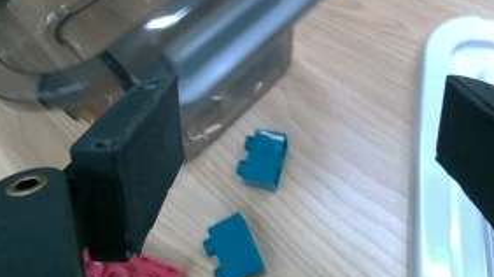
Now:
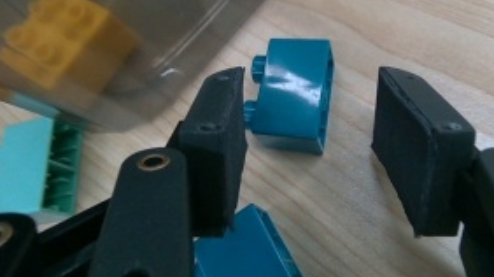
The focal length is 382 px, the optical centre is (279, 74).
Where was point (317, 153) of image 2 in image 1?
[273, 191]
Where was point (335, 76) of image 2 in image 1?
[287, 151]
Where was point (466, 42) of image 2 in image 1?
[356, 142]
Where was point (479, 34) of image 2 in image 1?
[363, 138]
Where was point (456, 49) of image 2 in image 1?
[350, 145]
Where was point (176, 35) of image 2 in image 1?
[209, 123]
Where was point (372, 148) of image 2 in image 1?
hidden
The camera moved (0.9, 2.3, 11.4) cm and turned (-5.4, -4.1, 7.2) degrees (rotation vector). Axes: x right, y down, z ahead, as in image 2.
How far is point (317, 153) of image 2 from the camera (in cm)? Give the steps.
In image 1: (273, 191)
Lens distortion: small
With the camera's turn undone = (273, 191) rotated by (5.4, 4.1, -7.2) degrees = (312, 151)
Disparity in x = 312 − 317 = -5 px, too small to triangulate
Depth ≈ 11.3 cm
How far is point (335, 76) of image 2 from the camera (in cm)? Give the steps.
In image 1: (287, 151)
Lens distortion: small
With the camera's turn undone = (287, 151) rotated by (5.4, 4.1, -7.2) degrees = (321, 111)
Disparity in y = 111 − 76 = 35 px
Pixels from centre = 111 − 74 = 37 px
Depth = (focal length × move down − pixels from centre × move ahead) ÷ disparity = (382 × 2.3 − 37 × 11.4) ÷ 35 = (878.6 − 421.8) ÷ 35 = 456.8 ÷ 35 = 13.1 cm
